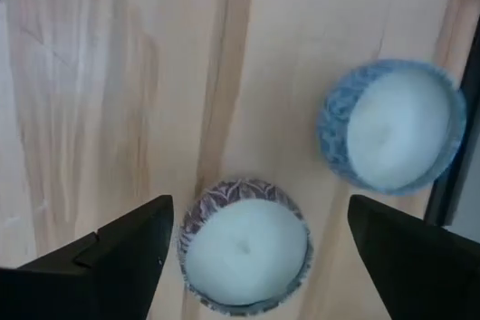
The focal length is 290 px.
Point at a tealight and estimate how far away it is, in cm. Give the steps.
Position in the image: (245, 257)
Opposite edges: (196, 295), (291, 199)
Size in the image = √((291 - 196)² + (295 - 199)²) = 135 px
Actual size ≈ 6.6 cm
Depth = focal length · actual size / size in the image = 290 · 6.6 / 135 = 14.2 cm
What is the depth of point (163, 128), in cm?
15.8
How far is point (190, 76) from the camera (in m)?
0.154
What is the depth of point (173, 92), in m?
0.155
